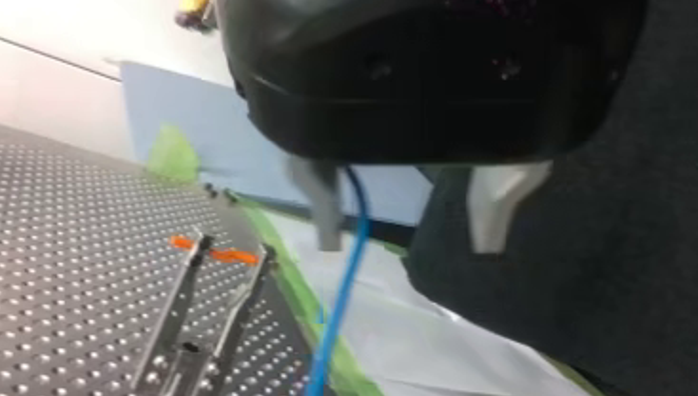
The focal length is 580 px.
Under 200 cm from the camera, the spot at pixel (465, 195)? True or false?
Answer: true
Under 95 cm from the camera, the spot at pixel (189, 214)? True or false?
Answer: true
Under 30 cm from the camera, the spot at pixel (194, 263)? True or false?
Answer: true
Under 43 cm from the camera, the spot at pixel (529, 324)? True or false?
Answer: false
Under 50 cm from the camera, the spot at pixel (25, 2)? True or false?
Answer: false
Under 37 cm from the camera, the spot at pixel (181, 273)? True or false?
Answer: true
